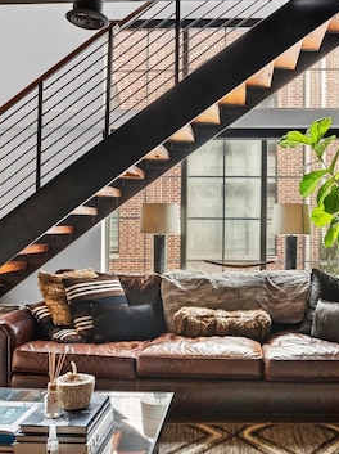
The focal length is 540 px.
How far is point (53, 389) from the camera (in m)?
2.011
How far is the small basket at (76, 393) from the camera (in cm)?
204.9
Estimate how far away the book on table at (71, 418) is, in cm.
192.4
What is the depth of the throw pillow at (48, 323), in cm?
375.6
